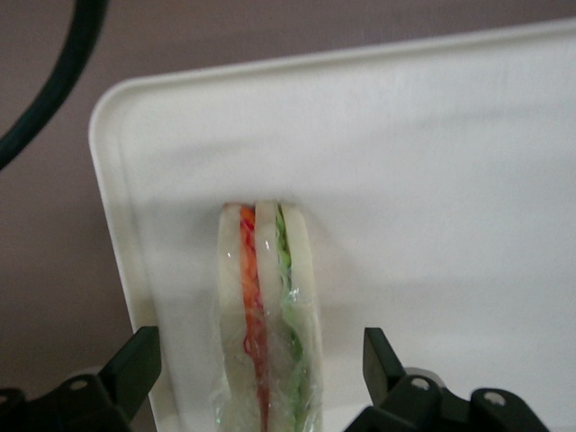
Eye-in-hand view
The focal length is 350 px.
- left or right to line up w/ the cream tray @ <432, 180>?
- right
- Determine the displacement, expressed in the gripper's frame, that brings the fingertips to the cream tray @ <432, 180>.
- 94 millimetres to the right, then 68 millimetres up, then 48 millimetres forward
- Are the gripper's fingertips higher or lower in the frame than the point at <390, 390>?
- higher
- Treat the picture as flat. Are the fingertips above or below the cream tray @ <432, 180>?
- below
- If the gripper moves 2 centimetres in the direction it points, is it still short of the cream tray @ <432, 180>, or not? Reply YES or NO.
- YES
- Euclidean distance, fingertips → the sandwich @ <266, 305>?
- around 12 millimetres
